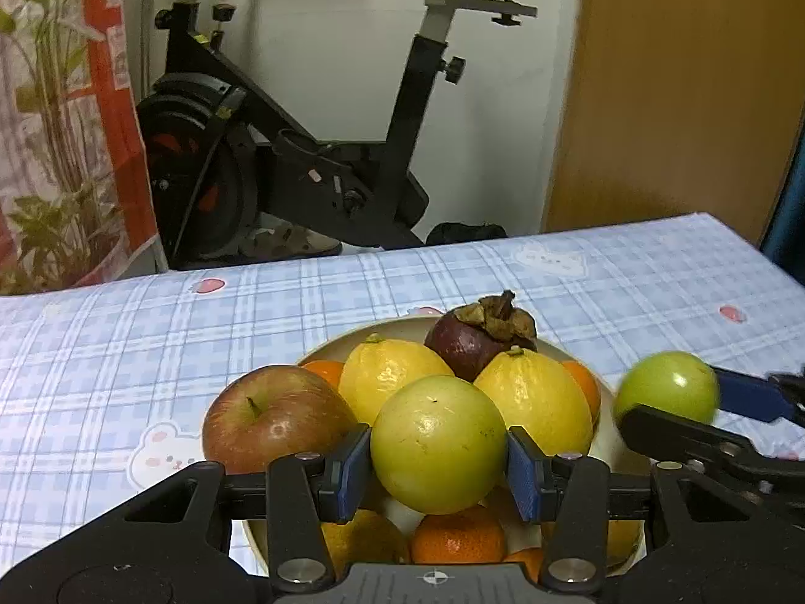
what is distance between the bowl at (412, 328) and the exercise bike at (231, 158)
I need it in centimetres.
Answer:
86.3 centimeters
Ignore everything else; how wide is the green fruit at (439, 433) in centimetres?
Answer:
4.1 centimeters
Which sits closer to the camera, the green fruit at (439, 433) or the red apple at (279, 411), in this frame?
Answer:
The green fruit
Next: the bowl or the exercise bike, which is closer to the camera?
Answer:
The bowl
